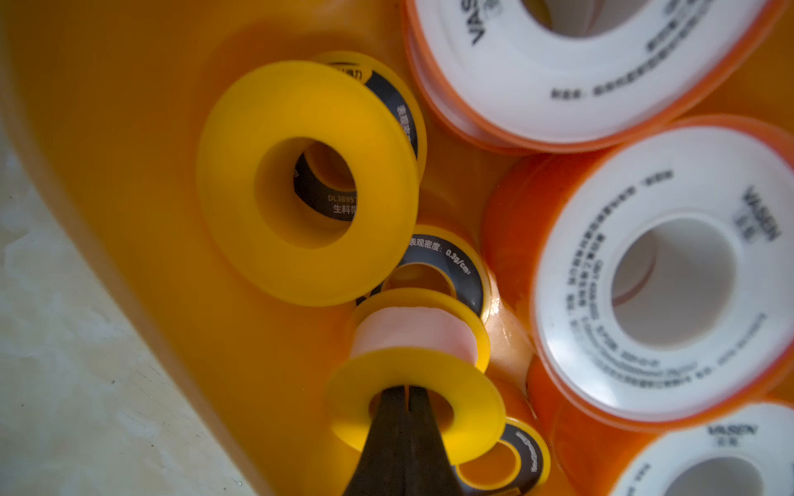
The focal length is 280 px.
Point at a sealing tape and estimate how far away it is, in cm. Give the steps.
Pixel: (660, 358)
Opposite edges: (638, 141), (638, 429)
Apparent size = 429 - 141 = 288 px
Actual size ≈ 6.5 cm
Distance from the camera = focal length * actual size / apparent size = 280 * 6.5 / 288 = 6.3 cm
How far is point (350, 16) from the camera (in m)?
0.09
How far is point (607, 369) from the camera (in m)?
0.07
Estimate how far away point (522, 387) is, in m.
0.13
